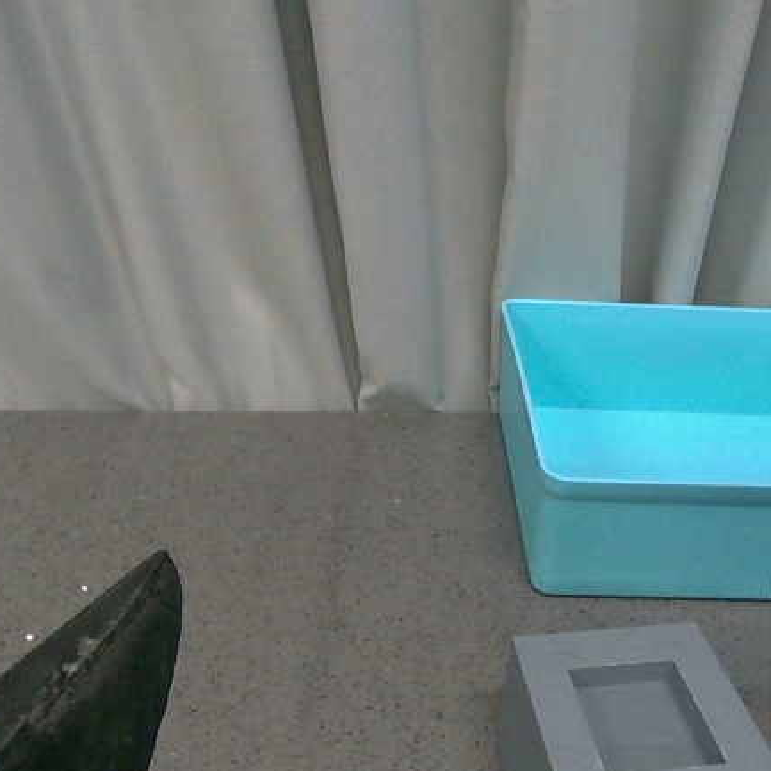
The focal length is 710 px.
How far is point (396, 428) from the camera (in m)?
0.611
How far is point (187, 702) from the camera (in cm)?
38.1
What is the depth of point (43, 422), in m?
0.605
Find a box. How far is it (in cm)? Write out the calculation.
Pixel: (629, 743)
Endpoints: (499, 739), (762, 739)
Apparent size = 762 - 499 = 263 px
True size: about 11.7 cm
Depth = focal length * true size / apparent size = 710 * 11.7 / 263 = 31.6 cm
